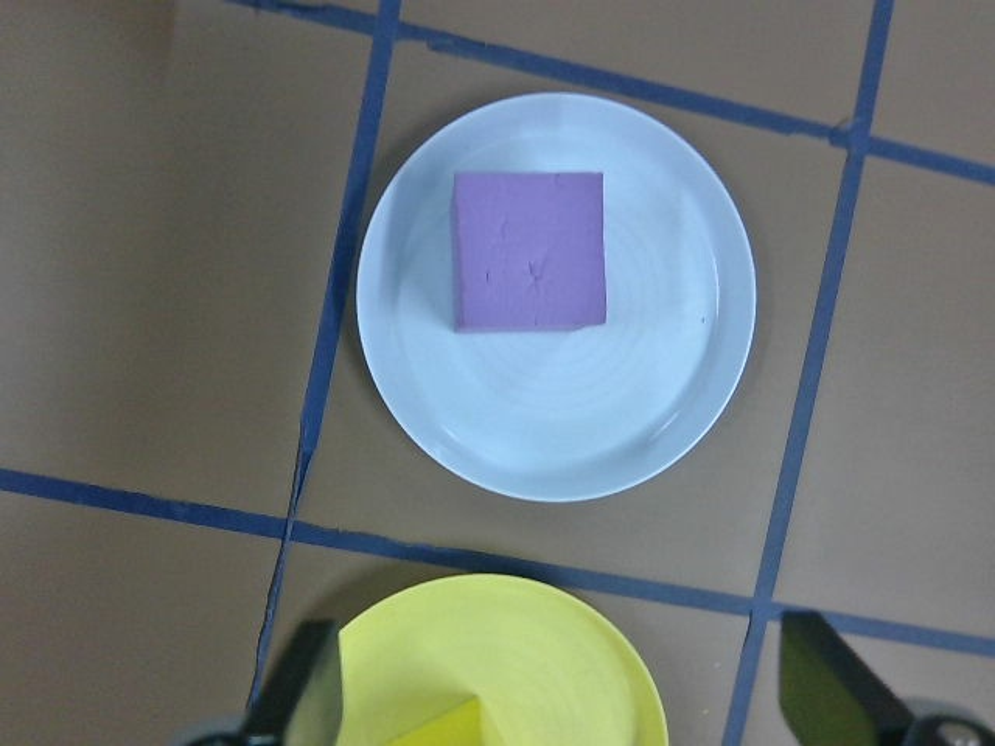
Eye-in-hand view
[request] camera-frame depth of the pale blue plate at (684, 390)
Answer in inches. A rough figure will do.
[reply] Maybe 14 inches.
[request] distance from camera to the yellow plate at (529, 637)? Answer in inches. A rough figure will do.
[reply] That's 14 inches.
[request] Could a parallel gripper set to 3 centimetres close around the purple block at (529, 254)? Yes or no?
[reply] No.
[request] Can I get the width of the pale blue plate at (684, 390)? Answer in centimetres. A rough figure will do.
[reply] It's about 19 centimetres across.
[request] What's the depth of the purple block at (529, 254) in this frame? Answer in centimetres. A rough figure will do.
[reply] Roughly 29 centimetres.
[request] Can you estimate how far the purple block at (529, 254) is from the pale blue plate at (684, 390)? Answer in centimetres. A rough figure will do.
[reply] I get 12 centimetres.
